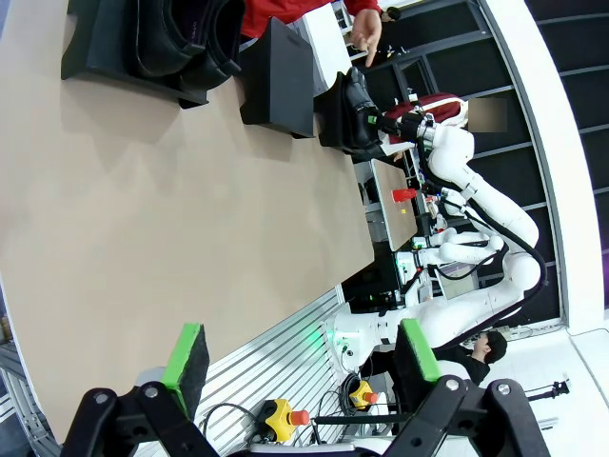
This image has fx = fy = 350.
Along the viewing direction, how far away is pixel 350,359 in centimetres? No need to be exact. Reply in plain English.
It's about 111 cm away.
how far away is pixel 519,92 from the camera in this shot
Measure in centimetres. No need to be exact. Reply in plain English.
350 cm or so.
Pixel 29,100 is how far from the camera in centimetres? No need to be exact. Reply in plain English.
I'd say 28 cm.
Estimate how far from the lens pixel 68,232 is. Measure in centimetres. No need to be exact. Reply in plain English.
I'd estimate 32 cm.
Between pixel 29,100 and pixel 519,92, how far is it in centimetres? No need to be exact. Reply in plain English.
About 470 cm, straight-line.
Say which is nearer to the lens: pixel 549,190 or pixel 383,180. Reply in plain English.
That's pixel 383,180.
